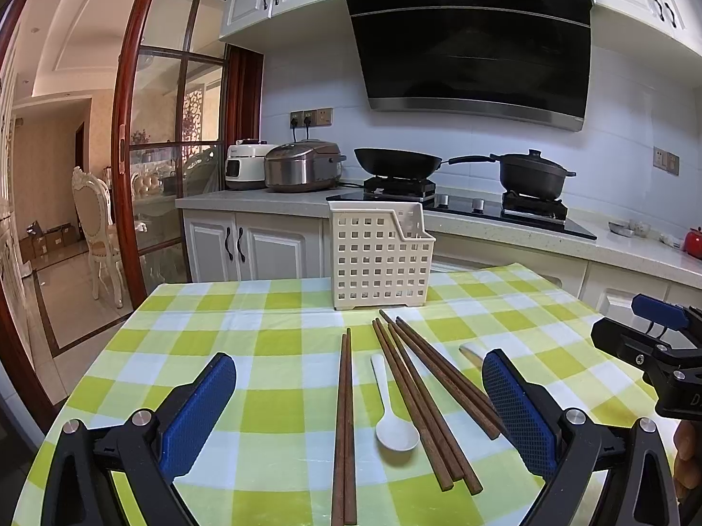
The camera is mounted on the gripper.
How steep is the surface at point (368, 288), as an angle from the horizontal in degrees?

89

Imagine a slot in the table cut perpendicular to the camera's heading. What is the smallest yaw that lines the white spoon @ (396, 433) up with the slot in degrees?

79

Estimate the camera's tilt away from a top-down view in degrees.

71

